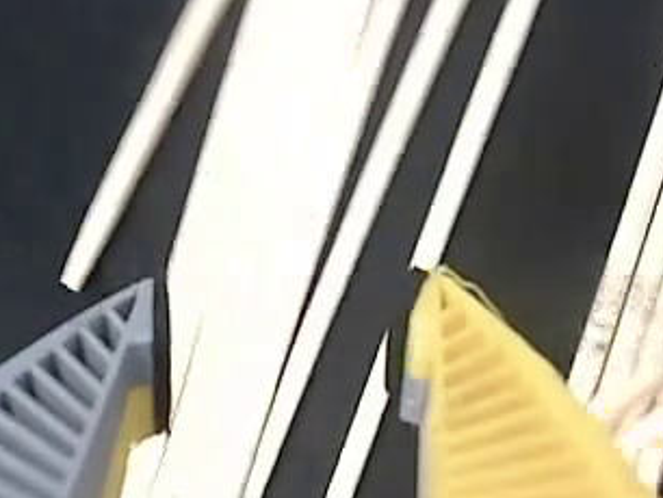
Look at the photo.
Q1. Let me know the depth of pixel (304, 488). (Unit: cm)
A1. 23.1 cm

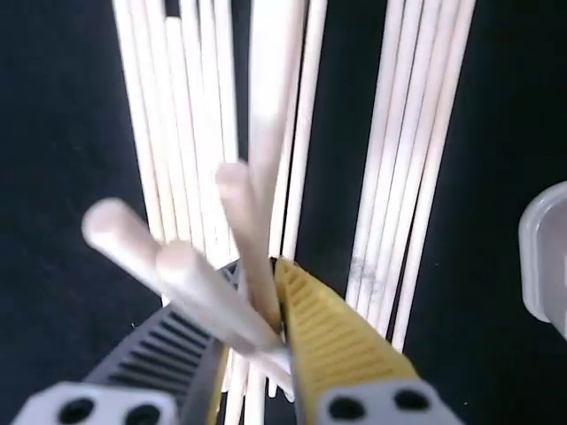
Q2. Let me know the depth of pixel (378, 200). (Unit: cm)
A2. 15.7 cm

